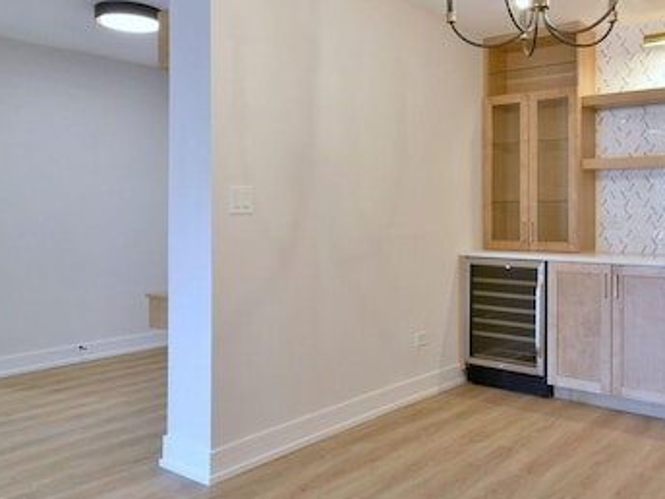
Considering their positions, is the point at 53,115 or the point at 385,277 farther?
the point at 53,115

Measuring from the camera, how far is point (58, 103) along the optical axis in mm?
5465

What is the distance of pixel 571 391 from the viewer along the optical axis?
13.1 feet

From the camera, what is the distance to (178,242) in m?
3.12

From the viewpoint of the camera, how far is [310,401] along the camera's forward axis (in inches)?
137

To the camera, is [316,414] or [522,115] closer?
[316,414]

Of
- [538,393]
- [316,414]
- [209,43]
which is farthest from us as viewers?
[538,393]

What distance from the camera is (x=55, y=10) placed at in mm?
4429

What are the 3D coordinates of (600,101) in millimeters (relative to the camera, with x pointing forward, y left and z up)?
(4117, -1833, 1012)

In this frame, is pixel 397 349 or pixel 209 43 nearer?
pixel 209 43

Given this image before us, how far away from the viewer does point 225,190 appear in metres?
3.00

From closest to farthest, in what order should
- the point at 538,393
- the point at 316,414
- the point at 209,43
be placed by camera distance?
the point at 209,43 → the point at 316,414 → the point at 538,393

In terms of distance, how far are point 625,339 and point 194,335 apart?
2.45m

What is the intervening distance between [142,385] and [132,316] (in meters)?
1.32

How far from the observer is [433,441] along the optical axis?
3.39m

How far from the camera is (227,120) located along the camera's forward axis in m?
2.99

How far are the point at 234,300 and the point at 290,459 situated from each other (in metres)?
0.85

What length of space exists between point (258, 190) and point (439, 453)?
5.20ft

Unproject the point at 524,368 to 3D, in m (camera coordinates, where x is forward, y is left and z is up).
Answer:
(4.18, -1.29, -0.79)

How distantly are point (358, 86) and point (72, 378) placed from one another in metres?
3.06

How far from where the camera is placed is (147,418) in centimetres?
398

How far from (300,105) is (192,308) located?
1.14 metres

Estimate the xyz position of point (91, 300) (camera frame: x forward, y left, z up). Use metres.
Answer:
(5.68, 1.95, -0.41)
